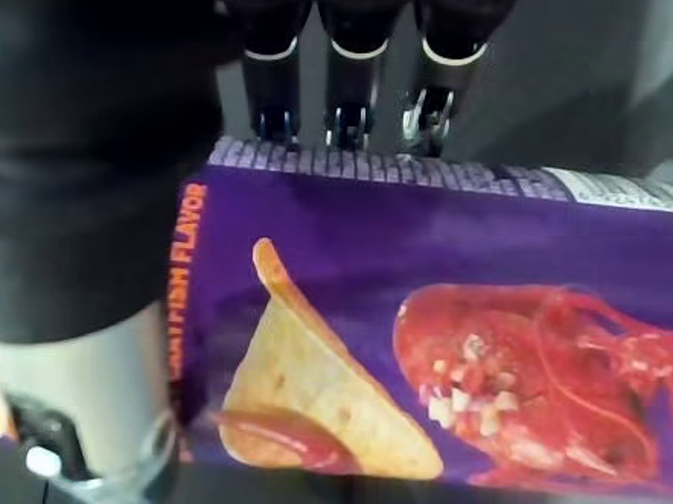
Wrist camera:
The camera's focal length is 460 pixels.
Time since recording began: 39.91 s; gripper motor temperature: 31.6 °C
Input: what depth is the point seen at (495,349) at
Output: Depth: 9 centimetres.
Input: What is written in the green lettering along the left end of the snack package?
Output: The lettering there is orange, not green, and the readable part ends in "FLAVOR".
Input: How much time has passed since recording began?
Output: 39.91 s
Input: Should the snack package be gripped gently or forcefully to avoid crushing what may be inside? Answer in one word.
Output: Gently
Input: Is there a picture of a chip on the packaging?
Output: Yes, there is.
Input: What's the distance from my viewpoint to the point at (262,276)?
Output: Roughly 9 centimetres from the viewpoint.
